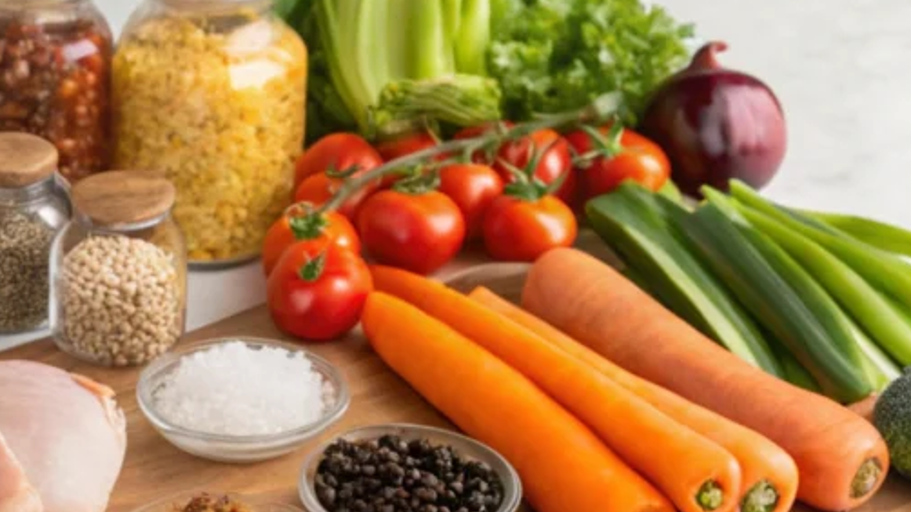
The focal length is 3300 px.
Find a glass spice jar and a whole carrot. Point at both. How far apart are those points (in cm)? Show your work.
Glass spice jar: at (213, 82), depth ≈ 142.4 cm
Whole carrot: at (588, 400), depth ≈ 131.6 cm
Difference in the image plane ≈ 20.1 cm
Depth difference = 142.4 − 131.6 = 10.8 cm
Straight-line distance = √(difference in the image plane² + depth difference²) = √(20.1² + 10.8²) = 22.8 cm
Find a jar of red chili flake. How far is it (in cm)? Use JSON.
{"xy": [29, 44], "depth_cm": 143.1}
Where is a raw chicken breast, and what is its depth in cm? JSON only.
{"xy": [13, 445], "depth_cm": 127.7}
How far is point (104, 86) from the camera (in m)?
1.45
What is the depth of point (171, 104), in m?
1.43
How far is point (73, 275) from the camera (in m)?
1.38
